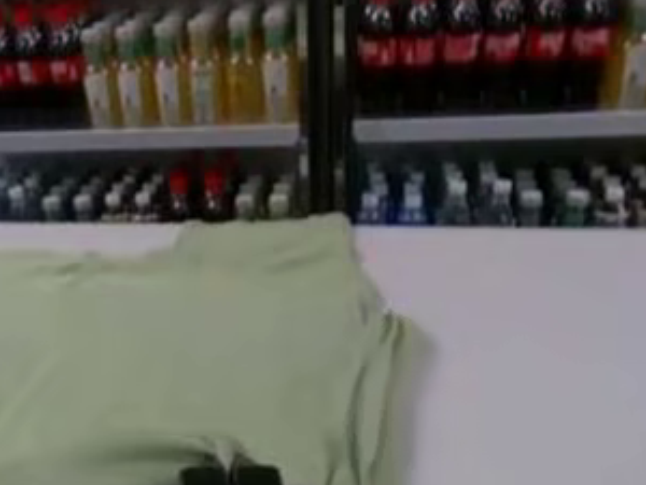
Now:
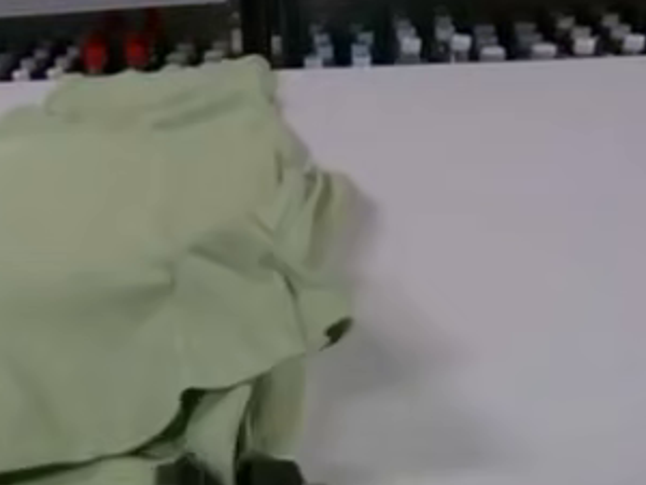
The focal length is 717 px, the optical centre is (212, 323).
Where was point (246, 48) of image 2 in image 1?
[312, 182]
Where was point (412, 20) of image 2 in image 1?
[459, 164]
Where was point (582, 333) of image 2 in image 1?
[571, 442]
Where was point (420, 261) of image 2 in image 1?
[457, 385]
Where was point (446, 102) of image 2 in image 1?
[481, 259]
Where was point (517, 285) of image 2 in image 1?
[527, 406]
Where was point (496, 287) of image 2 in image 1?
[511, 406]
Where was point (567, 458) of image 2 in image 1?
out of view
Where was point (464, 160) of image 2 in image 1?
[492, 308]
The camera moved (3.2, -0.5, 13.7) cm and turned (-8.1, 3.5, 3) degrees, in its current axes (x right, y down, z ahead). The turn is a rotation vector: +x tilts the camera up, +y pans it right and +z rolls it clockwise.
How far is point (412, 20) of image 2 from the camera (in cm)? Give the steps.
In image 1: (459, 164)
Lens distortion: small
With the camera's turn undone = (459, 164) rotated by (8.1, -3.5, -3) degrees = (409, 46)
Parallax in y = 46 - 20 = 26 px
Pixels from centre = 46 - 323 = -277 px
Depth = (focal length · move down - pixels from centre · move ahead) / parallax = (717 · (-0.5) - (-277) · 13.7) / 26 = (-358.5 - (-3794.9)) / 26 = 3436.4 / 26 = 132.2 cm
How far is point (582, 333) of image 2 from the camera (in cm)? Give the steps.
In image 1: (571, 442)
Lens distortion: small
With the camera's turn undone = (571, 442) rotated by (8.1, -3.5, -3) degrees = (517, 321)
Parallax in x = 517 - 582 = -65 px
Pixels from centre = 517 - 212 = 305 px
Depth = (focal length · move right - pixels from centre · move ahead) / parallax = (717 · 3.2 - 305 · 13.7) / (-65) = (2294.4 - 4178.5) / (-65) = -1884.1 / (-65) = 29.0 cm
